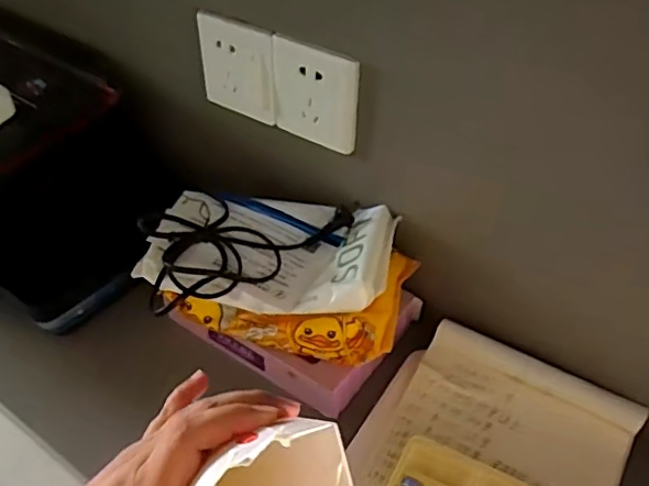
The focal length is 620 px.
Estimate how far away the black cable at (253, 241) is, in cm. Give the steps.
Edge pixels: (154, 281), (354, 218)
Actual size ≈ 18.6 cm
Size in the image = √((354 − 154)² + (281 − 218)²) = 210 px
Distance = focal length × actual size ÷ size in the image = 620 × 18.6 ÷ 210 = 54.9 cm
